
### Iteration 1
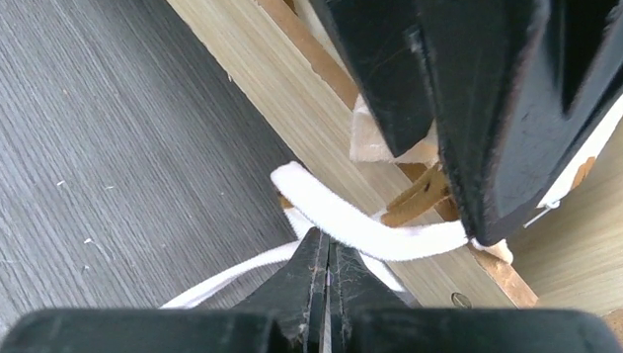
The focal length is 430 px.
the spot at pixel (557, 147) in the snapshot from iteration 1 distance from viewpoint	8 cm
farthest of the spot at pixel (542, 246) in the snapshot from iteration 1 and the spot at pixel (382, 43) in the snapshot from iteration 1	The spot at pixel (542, 246) in the snapshot from iteration 1

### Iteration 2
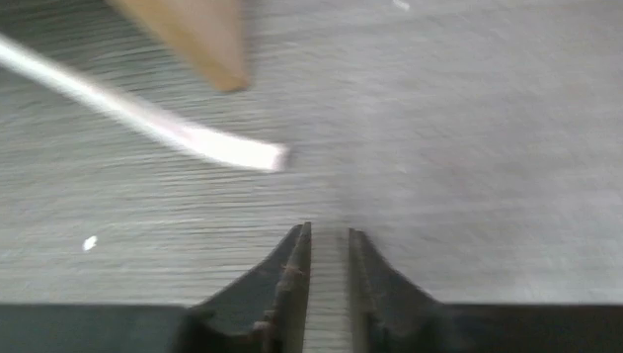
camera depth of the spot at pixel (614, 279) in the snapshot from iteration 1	14 cm
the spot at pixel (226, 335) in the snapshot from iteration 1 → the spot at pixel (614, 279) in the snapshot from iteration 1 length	16 cm
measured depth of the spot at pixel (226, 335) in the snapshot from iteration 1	3 cm
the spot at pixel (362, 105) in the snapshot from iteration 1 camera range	15 cm
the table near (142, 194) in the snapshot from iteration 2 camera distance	19 cm
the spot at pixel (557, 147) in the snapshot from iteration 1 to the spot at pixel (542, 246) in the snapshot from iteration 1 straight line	14 cm
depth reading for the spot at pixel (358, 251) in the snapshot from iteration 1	12 cm
